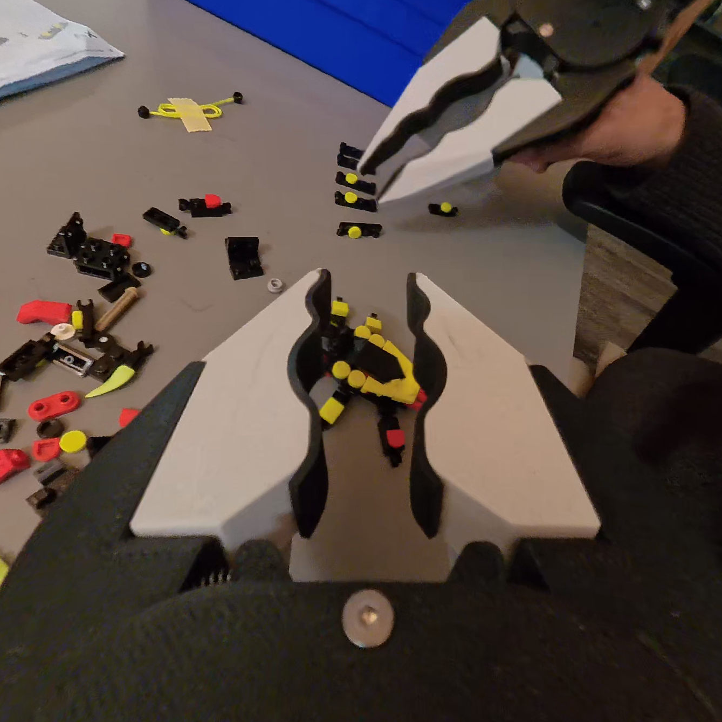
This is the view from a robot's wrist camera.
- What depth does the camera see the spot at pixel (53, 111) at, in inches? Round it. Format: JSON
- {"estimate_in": 10}
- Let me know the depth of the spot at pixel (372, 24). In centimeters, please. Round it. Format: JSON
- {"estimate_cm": 31}
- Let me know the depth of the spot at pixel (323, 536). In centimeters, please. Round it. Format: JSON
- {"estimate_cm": 18}
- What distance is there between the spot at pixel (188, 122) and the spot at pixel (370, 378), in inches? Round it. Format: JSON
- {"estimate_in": 8}
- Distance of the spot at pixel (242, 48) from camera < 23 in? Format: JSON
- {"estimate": true}
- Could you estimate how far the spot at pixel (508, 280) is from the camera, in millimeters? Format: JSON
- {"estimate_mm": 295}
